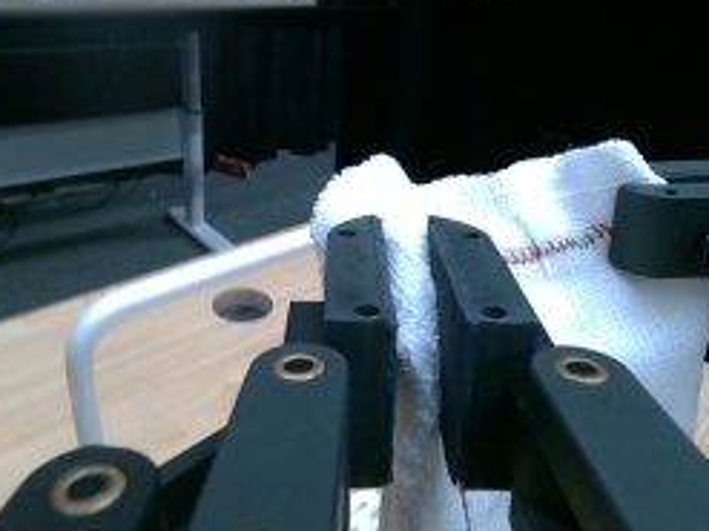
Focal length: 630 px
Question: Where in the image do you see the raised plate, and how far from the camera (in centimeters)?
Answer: I don't see the raised plate anywhere in the frame.

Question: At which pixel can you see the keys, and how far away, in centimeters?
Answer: I can't spot any keys.

Question: How far off is pixel (x=30, y=104) from whoever took this picture? Tell me briefly.
Answer: 181 cm or so.

Question: Tell me if the towel at (x=595, y=279) is nearer to the camera than 12 cm.
Answer: No.

